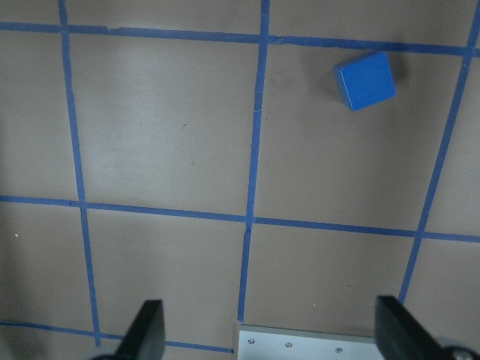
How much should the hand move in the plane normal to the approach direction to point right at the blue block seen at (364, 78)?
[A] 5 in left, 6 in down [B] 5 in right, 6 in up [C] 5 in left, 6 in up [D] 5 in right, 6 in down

B

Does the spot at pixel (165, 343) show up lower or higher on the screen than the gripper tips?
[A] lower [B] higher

A

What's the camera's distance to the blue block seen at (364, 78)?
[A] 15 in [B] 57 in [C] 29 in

A

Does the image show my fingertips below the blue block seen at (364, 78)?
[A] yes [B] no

A

